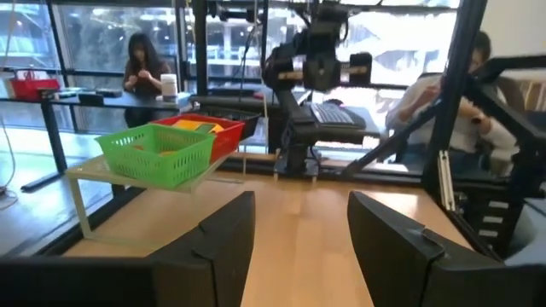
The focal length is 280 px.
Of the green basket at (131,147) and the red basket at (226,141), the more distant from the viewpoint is the red basket.
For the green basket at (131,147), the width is 6.6 inches.
